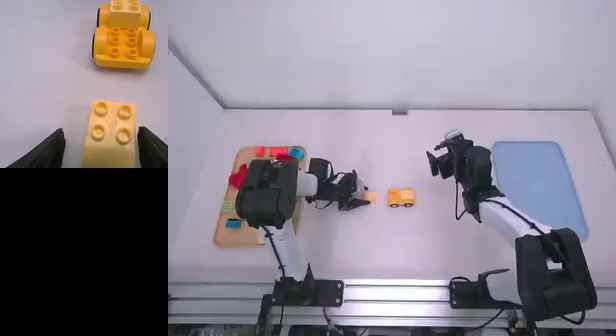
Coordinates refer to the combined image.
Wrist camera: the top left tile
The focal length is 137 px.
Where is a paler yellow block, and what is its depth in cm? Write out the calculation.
Position in the image: (125, 16)
Opposite edges: (109, 14), (141, 14)
Size in the image = 141 - 109 = 32 px
Physical size: about 3.3 cm
Distance = focal length * physical size / size in the image = 137 * 3.3 / 32 = 14.1 cm
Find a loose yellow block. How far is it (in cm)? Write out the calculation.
Position in the image: (112, 127)
Opposite edges: (86, 133), (135, 133)
Size in the image = 135 - 86 = 49 px
Physical size: about 3.1 cm
Distance = focal length * physical size / size in the image = 137 * 3.1 / 49 = 8.7 cm
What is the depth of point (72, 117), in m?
0.116
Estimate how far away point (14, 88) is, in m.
0.132
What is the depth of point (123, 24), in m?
0.144
